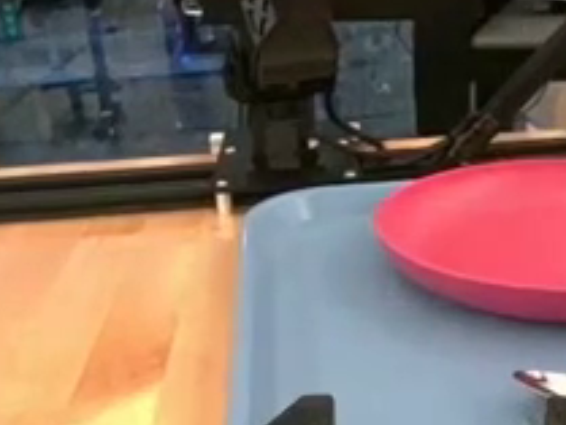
How do pixel <134, 82> and pixel <561, 372> compare, which is closer to the camera?
[A] pixel <134, 82>
[B] pixel <561, 372>
Answer:
[B]
How far does pixel <79, 117> lie from the point of view of this shot?
[A] 3.6 m
[B] 16.2 m
[C] 7.7 m
[D] 34.3 m
Answer:
[A]
If I'm looking through this camera, how far away is pixel <123, 1>?
[A] 5.1 m
[B] 2.5 m
[C] 3.6 m
Answer:
[C]
What's the camera's distance to pixel <50, 147>?
[A] 2.1 m
[B] 10.6 m
[C] 6.2 m
[D] 3.6 m
Answer:
[D]
ok so pixel <142, 55> and pixel <44, 404>, which one is further away from the camera in this shot
[A] pixel <142, 55>
[B] pixel <44, 404>
Answer:
[A]
